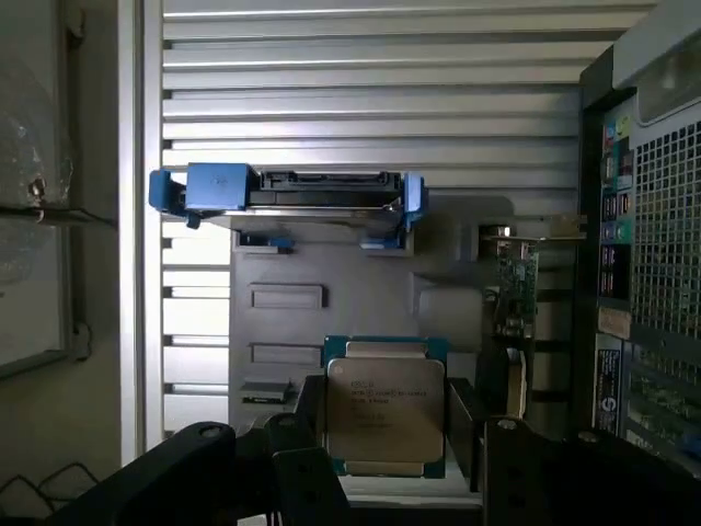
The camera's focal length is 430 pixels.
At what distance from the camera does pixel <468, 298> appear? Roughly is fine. 8 in
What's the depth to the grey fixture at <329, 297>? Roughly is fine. 13 in
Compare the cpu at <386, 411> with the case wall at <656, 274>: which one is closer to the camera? the cpu
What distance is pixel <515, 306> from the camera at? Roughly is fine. 10 in
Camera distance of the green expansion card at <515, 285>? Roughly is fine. 11 in
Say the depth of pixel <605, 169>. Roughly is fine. 12 in
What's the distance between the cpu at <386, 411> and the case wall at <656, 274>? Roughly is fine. 8 in
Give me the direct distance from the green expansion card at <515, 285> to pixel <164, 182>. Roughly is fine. 8 in
